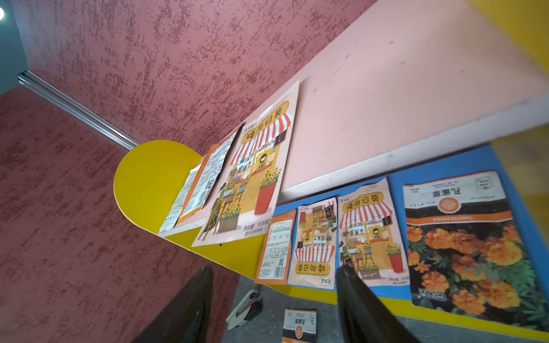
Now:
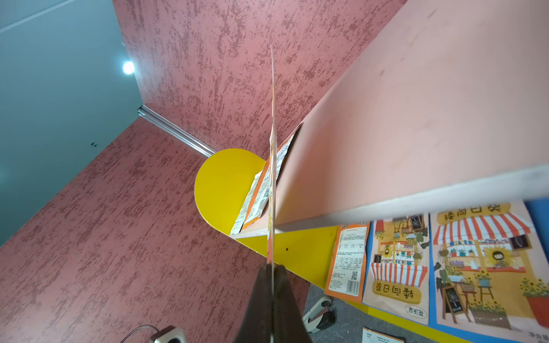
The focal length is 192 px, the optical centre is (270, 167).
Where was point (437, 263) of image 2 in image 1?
[341, 242]
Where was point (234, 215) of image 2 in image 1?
[164, 212]
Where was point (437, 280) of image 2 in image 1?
[340, 254]
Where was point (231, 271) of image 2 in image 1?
[152, 278]
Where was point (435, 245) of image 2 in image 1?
[340, 228]
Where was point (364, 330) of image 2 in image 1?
[286, 311]
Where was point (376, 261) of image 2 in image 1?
[298, 247]
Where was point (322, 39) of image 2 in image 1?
[265, 50]
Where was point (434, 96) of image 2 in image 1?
[348, 111]
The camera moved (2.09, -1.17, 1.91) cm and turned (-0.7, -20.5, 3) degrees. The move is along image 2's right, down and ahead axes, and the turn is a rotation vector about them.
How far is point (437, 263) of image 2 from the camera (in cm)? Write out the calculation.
In image 1: (341, 242)
Lens distortion: small, but non-square pixels can throw off triangulation
Estimated depth ≈ 28.4 cm
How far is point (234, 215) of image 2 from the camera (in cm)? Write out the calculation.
In image 1: (164, 212)
Lens distortion: small
Corrected for the turn = (164, 212) rotated by (0.7, 20.5, -3) degrees = (244, 208)
Shift in x = 244 - 234 = 10 px
Pixels from centre = 244 - 270 = -26 px
Depth = (focal length · move right - pixels from centre · move ahead) / shift = (192 · 2.09 - (-26) · 1.91) / 10 = (401.28 - (-49.66)) / 10 = 450.94 / 10 = 45.1 cm
